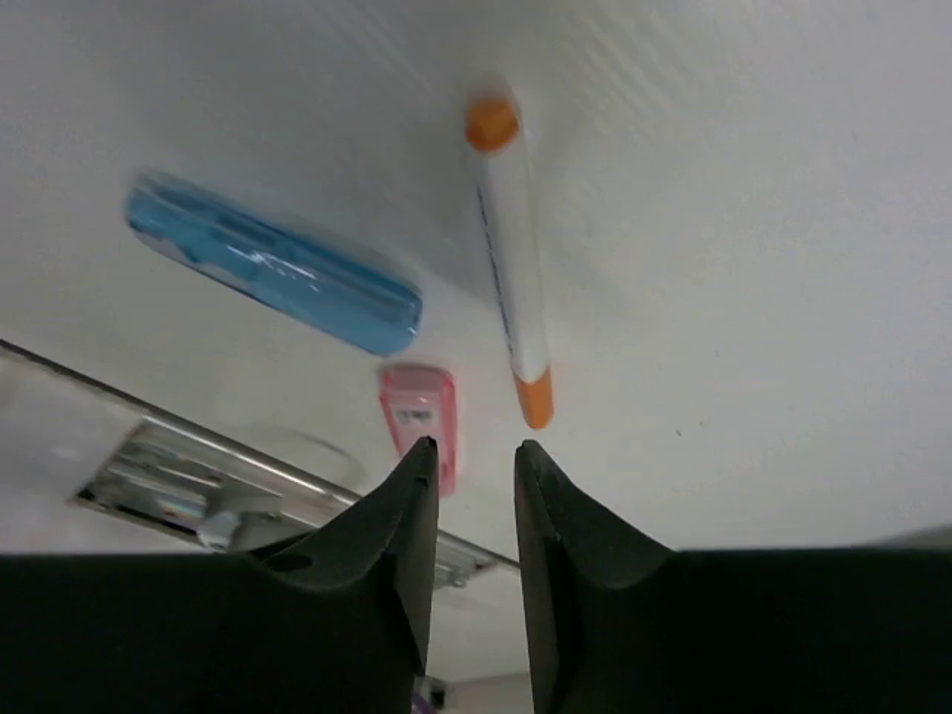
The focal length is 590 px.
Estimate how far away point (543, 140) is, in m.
0.140
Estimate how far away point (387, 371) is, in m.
0.213
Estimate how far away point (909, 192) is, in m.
0.143
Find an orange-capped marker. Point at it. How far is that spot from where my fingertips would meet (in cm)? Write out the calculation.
Where the fingertips would meet: pixel (475, 449), depth ≈ 14.9 cm
Orange-capped marker: pixel (494, 134), depth ≈ 13.1 cm
Ahead = object depth - fingertip depth = 13.1 - 14.9 = -1.8 cm
Right of the fingertips ≈ 0.5 cm
Down from the fingertips ≈ -7.3 cm
Distance = √(ahead² + right² + down²) = √((-1.8)² + 0.5² + (-7.3)²) = 7.5 cm
